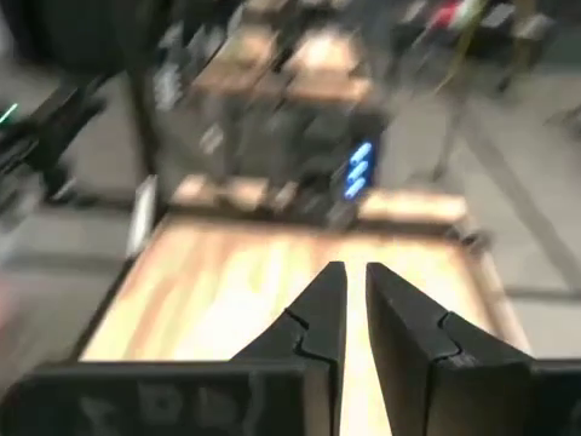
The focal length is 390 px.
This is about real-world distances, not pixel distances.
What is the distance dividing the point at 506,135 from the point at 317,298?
3830mm

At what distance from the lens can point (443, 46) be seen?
3448 mm

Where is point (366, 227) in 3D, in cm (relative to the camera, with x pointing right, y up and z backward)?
(18.4, -2.2, -94.2)

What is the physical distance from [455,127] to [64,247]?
10.750ft

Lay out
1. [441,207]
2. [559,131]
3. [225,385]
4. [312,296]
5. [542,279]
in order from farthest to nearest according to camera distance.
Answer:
[559,131] → [542,279] → [441,207] → [312,296] → [225,385]

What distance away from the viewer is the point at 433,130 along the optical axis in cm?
329.9

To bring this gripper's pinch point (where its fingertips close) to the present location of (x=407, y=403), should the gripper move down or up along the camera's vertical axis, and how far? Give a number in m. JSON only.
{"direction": "down", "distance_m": 0.017}

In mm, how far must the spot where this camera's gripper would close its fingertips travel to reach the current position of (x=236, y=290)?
706

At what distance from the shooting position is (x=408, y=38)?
11.403 feet

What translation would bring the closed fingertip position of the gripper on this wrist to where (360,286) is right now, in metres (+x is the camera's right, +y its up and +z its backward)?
(0.123, -0.122, -0.697)

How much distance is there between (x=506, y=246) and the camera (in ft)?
7.163

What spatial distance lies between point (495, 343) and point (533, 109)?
4.630 m

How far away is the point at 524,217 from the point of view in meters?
2.397

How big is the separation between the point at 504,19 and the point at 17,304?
388.1 cm

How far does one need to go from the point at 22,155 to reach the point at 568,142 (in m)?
3.917

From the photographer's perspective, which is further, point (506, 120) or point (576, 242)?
point (506, 120)

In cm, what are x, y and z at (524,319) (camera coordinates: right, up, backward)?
(112.5, -48.7, -179.2)

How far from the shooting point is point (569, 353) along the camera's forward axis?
1.642m

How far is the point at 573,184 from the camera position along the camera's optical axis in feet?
8.997

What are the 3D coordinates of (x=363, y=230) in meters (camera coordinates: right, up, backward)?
(0.177, -0.030, -0.937)

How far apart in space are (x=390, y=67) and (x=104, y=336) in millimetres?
3686

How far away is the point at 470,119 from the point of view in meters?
3.526

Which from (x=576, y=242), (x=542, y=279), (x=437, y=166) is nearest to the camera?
(x=542, y=279)

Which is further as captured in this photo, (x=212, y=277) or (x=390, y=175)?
(x=390, y=175)

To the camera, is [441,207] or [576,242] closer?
[441,207]

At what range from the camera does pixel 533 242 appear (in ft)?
7.249

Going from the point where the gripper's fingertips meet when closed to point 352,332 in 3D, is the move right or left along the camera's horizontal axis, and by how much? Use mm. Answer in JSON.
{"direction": "right", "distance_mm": 94}
